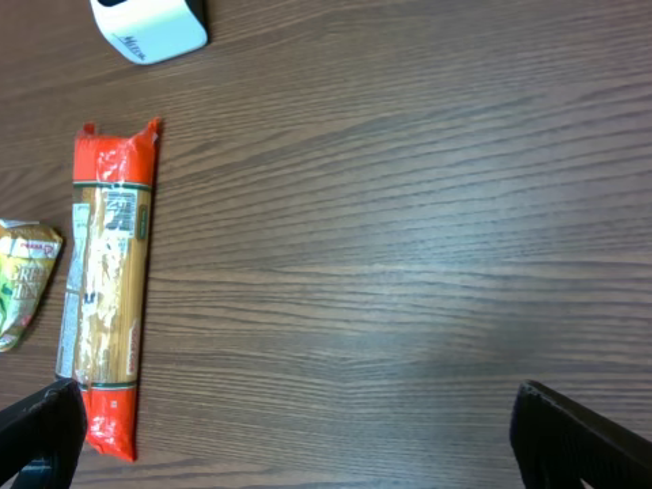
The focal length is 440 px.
For this image, determine the depth of the spot at [545, 469]. [metres]
0.086 metres.
How far from the camera would you say the spot at [405, 163] is in metres?
0.354 metres.
If I'm looking through this camera, how far away is the spot at [272, 381] in metres?
0.369 metres.
does the spot at [0, 141] sit closer to the lens than the spot at [580, 165] does
Answer yes or no.
No.
So how far away from us is the spot at [367, 109] in this picture in metres?
0.366 metres.
In this photo, does the spot at [544, 30] lie less than 0.7 metres from the point the shot was taken from? Answer yes or no.
Yes.
